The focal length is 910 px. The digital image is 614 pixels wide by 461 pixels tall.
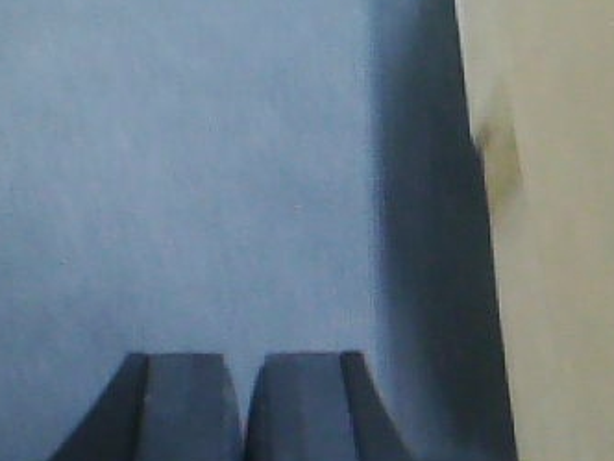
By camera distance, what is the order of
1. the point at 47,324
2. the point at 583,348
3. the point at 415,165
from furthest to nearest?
the point at 415,165
the point at 47,324
the point at 583,348

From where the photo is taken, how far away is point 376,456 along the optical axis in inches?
3.45

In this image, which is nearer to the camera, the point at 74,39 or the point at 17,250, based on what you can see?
the point at 17,250

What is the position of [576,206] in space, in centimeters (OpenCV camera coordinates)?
(8.1, -0.8, 28.7)

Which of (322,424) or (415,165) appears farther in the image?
(415,165)

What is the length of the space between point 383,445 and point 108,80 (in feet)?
1.06

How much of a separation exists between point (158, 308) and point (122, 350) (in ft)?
0.07

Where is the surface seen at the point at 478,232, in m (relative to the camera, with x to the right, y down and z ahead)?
(0.069, 0.000, 0.380)

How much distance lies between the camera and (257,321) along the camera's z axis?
1.113ft

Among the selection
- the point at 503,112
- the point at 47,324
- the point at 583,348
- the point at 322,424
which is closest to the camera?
the point at 322,424

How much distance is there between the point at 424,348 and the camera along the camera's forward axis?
1.137ft

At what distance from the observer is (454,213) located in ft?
1.26

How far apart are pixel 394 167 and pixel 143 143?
0.11 m

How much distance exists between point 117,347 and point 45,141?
9.6cm

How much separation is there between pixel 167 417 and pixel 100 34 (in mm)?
339

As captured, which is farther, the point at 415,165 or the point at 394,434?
the point at 415,165

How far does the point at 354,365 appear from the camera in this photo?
10.4cm

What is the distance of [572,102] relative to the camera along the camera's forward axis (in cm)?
29.4

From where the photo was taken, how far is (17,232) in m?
0.34

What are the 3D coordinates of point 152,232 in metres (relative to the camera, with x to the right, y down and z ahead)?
(-0.060, 0.001, 0.352)

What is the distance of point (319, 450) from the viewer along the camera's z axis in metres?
0.09

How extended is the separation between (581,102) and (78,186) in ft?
0.62

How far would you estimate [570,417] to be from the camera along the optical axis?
0.28 m
